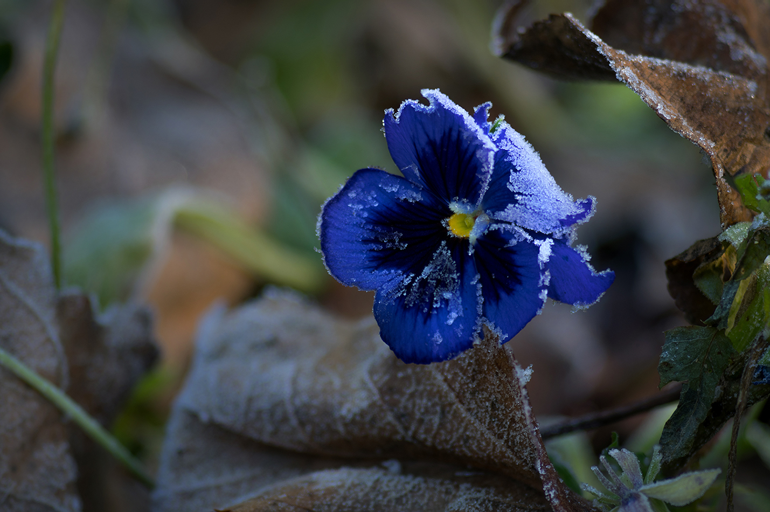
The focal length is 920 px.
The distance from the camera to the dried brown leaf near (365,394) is 162mm.
